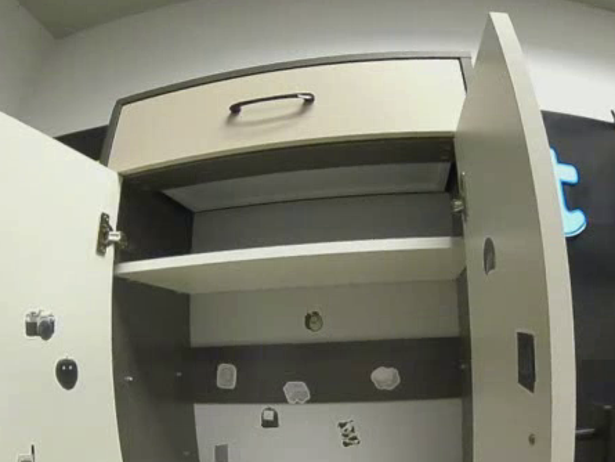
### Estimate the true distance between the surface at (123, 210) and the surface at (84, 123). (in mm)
769 millimeters.

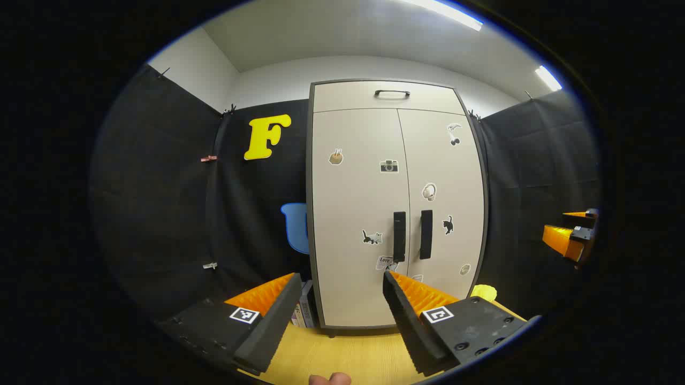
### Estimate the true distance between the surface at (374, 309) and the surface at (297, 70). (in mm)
1660 millimeters.

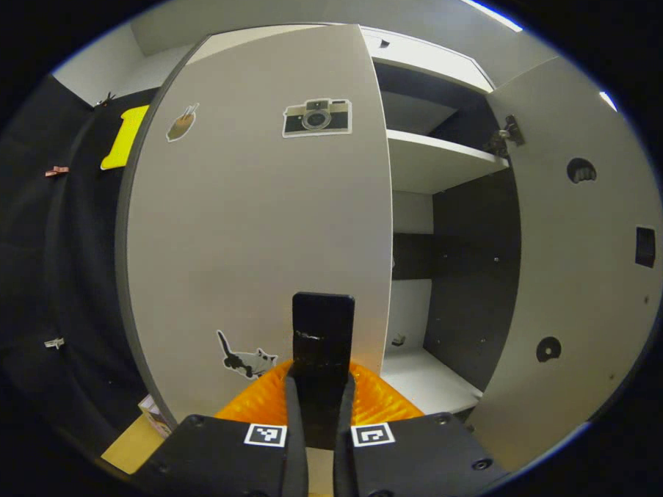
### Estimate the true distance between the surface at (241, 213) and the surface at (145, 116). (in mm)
222 millimeters.

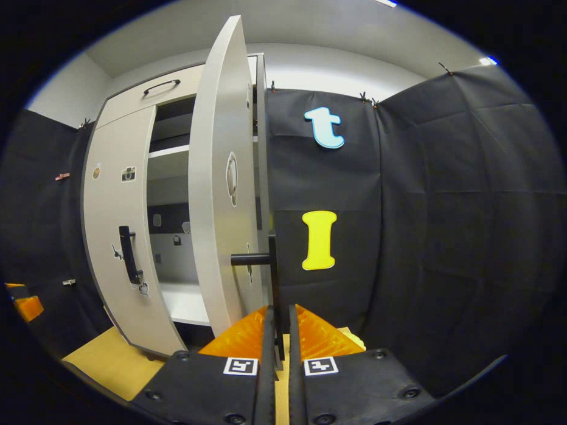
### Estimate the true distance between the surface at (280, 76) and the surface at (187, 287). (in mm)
1256 millimeters.

